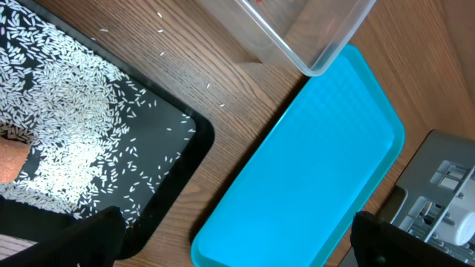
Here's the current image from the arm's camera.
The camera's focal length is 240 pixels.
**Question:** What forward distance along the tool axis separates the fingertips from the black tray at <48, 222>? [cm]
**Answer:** Roughly 11.1 cm

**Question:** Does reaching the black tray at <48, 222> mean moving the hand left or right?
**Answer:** Left

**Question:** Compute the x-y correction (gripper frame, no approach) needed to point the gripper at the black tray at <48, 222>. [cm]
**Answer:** Left by 19.6 cm and down by 11.9 cm

